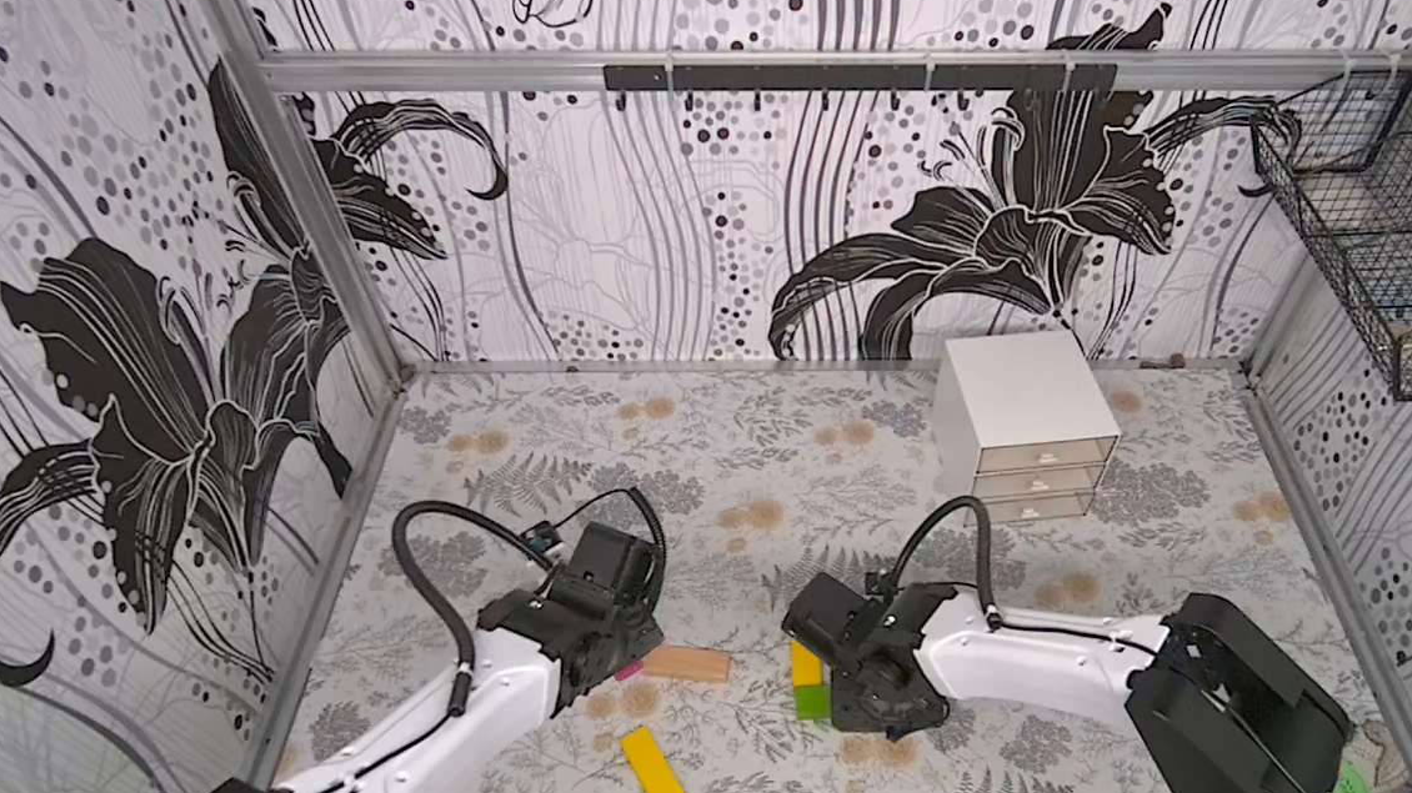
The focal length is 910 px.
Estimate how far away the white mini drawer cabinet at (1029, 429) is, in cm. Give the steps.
Endpoints: (1025, 336), (1033, 522)
True size: about 21.5 cm
Size in the image = sqrt((1033 - 1025)^2 + (522 - 336)^2) = 186 px
Distance from the camera = focal length * true size / size in the image = 910 * 21.5 / 186 = 105.2 cm
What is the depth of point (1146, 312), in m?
1.220
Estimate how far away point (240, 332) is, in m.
0.944
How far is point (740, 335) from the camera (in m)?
1.242
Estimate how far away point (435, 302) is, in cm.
119.2
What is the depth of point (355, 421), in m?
1.207
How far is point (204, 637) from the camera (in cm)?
88.5
